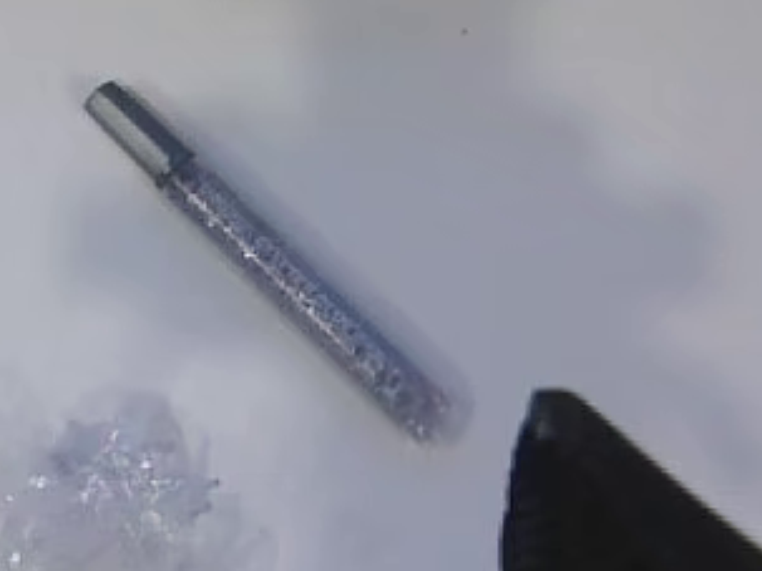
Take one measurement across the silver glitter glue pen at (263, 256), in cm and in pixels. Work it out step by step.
Physical size ~ 13.2 cm
Endpoints: (89, 93), (452, 434)
Apparent size = sqrt((452 - 89)**2 + (434 - 93)**2) = 498 px
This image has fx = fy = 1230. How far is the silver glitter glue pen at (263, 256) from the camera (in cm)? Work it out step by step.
Depth = focal length * physical size / apparent size = 1230 * 13.2 / 498 = 32.6 cm
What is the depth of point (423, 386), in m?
0.314
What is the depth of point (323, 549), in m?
0.315
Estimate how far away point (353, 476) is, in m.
0.319
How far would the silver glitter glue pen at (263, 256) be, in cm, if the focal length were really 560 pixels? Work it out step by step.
Depth = focal length * physical size / apparent size = 560 * 13.2 / 498 = 14.8 cm
